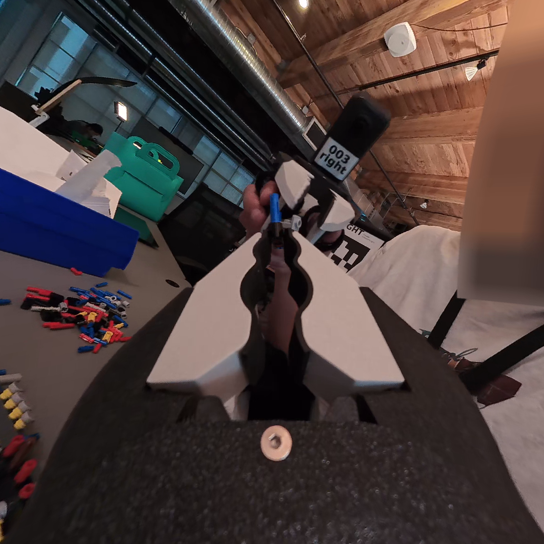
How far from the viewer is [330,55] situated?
285.5 centimetres

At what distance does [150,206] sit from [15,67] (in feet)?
20.732

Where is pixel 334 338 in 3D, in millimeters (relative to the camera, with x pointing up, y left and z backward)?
(-20, -19, -76)

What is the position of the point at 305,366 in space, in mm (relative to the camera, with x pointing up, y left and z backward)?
(-26, -9, -72)

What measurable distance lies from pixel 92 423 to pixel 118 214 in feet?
3.450

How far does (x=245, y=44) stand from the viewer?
3.026 meters

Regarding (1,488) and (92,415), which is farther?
(1,488)

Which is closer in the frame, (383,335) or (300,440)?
(300,440)

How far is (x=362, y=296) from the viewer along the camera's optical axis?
0.298 ft

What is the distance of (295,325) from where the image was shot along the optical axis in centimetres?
8.0

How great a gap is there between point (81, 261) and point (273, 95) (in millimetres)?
3814

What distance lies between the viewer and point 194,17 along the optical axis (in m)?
2.806

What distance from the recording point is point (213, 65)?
14.421 feet

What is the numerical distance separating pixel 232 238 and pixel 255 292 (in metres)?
1.269

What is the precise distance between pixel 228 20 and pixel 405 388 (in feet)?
13.303

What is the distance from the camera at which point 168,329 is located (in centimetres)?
8.0

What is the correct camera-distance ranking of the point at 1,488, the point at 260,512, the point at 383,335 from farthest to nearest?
the point at 1,488 > the point at 383,335 > the point at 260,512

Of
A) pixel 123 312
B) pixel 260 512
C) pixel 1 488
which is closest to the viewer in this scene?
pixel 260 512

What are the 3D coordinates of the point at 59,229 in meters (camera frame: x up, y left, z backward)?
(0.061, 0.299, -0.371)

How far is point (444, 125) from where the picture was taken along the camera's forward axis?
113.82 inches

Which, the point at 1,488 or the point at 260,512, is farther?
the point at 1,488

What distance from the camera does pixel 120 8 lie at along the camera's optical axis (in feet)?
13.014
